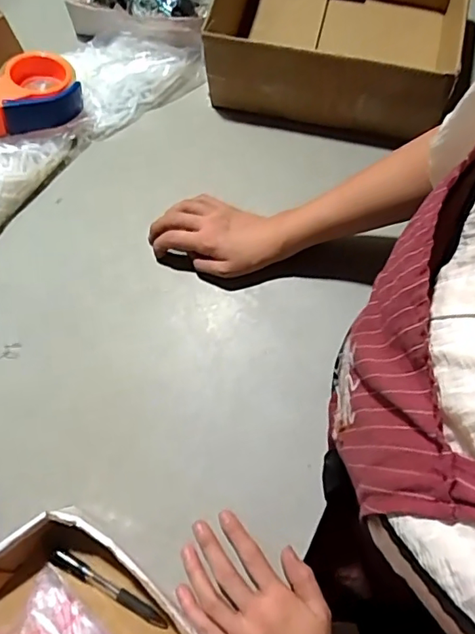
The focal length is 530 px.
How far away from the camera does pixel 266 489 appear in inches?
22.21

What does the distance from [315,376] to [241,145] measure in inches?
13.28

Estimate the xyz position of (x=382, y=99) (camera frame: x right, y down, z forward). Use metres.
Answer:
(0.177, -0.266, 0.621)

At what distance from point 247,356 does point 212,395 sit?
0.193 feet

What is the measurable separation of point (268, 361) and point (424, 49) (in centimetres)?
53.3

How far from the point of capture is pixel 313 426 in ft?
1.919

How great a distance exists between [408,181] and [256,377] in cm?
26.9

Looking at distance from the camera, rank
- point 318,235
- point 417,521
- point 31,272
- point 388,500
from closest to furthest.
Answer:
point 417,521 → point 388,500 → point 318,235 → point 31,272

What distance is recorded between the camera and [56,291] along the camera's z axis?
2.120ft

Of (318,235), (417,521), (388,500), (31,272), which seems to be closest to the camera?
(417,521)

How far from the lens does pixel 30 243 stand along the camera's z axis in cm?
67.0

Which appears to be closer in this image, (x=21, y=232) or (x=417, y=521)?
(x=417, y=521)

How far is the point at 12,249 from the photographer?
66.7 cm

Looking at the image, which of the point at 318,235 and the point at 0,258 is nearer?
the point at 318,235

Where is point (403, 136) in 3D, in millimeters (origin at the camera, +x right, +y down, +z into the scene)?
(217, -234, 664)

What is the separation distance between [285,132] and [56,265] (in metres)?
0.353

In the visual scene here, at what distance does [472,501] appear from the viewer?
0.724 ft

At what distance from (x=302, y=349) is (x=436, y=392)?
36.2 centimetres

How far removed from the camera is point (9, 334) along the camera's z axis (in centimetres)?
62.9

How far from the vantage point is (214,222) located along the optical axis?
0.612 m

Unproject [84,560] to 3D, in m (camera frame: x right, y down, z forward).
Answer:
(-0.151, 0.239, 0.547)

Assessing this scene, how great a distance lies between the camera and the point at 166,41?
2.394ft

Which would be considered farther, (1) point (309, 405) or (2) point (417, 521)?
(1) point (309, 405)
